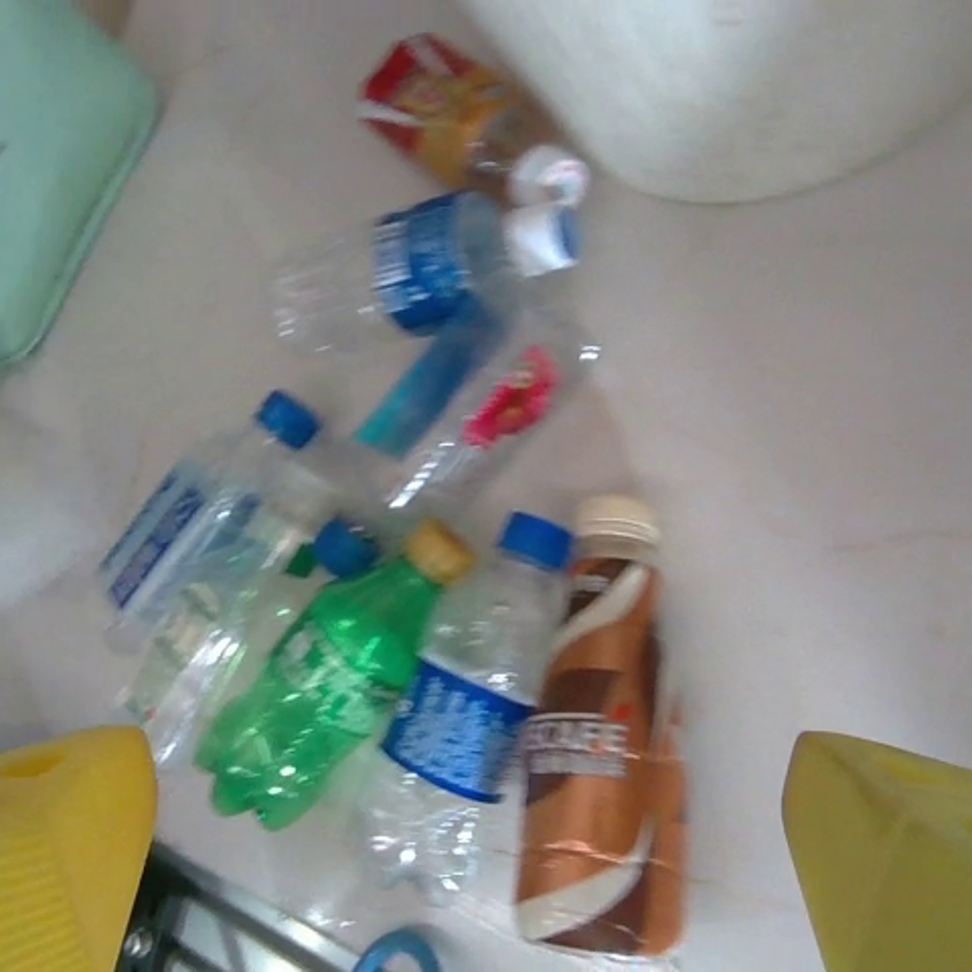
Which side of the photo, top or bottom, should a crop start from so that the yellow cap seen at (438, 555) disappears before the blue label seen at (452, 734)?
top
Suppose a check flags an error unless the green bottle seen at (339, 667) sits right of the gripper from the camera's view. Would the check pass?
no
